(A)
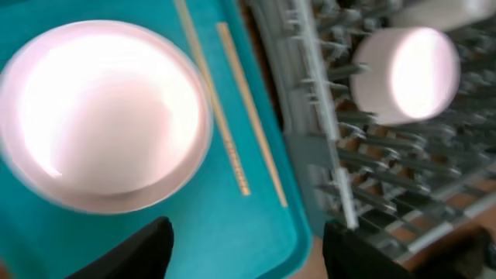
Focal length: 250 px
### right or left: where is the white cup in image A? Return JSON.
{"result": "right"}

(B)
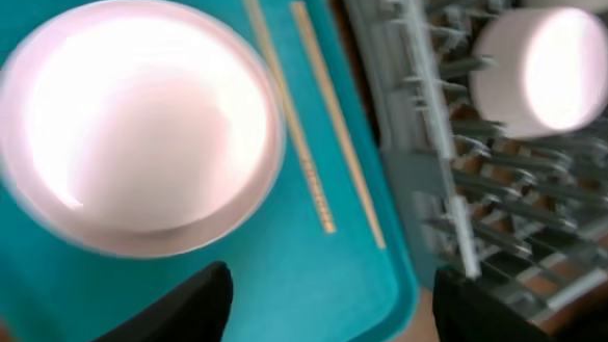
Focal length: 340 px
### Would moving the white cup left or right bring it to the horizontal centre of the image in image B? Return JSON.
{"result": "left"}

